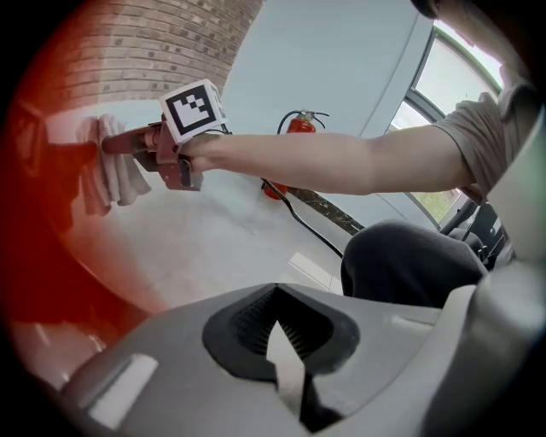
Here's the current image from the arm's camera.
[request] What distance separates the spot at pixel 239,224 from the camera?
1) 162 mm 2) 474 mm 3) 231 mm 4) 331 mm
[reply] 2
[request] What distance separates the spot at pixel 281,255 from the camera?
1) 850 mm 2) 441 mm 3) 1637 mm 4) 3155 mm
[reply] 2
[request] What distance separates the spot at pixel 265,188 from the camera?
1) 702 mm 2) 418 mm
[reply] 1
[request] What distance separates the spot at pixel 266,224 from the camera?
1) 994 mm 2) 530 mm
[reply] 2
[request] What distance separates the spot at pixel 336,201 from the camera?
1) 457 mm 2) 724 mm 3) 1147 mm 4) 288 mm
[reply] 2
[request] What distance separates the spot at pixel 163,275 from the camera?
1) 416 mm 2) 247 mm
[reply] 2
